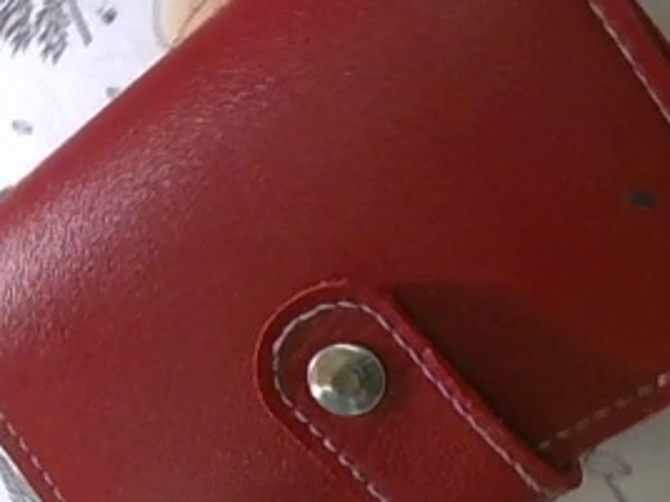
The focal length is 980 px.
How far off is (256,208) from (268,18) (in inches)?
0.93

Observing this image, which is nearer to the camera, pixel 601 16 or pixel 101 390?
pixel 601 16

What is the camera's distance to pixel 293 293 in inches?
4.86

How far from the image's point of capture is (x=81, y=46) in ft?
0.50

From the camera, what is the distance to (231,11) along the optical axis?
127 mm

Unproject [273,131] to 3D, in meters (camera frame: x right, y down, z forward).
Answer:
(-0.008, -0.015, 0.122)

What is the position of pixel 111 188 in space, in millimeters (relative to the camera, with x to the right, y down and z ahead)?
(-30, -8, 130)

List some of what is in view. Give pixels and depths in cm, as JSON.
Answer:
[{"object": "card holder", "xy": [356, 153], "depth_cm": 11.9}]

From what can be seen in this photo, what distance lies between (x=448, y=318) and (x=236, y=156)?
0.03 m

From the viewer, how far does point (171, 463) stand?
0.437 ft

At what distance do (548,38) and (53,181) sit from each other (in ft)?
0.23

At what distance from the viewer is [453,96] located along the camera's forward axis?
0.12 m

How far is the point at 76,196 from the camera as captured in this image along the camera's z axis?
0.13 meters

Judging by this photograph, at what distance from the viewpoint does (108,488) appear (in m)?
0.14

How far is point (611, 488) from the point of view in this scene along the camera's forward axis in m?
0.14

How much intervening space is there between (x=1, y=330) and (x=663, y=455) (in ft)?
0.31
